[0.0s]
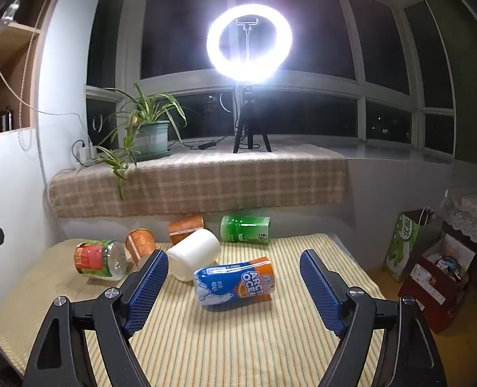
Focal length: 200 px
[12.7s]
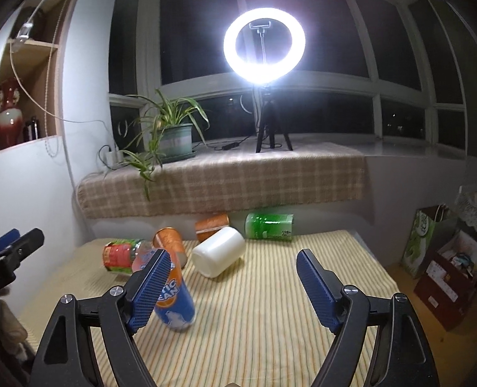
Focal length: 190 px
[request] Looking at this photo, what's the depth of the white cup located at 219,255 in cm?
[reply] 33.2 cm
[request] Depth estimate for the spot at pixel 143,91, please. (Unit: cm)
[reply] 100.5 cm
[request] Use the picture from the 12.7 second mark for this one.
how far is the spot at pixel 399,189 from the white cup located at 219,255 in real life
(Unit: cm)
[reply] 56.1 cm
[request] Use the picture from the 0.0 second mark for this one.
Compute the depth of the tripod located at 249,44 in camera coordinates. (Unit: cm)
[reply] 45.0 cm
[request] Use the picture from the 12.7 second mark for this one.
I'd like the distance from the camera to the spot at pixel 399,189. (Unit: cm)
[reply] 44.6 cm
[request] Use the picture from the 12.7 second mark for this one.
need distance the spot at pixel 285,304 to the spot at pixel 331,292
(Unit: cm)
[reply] 24.0 cm
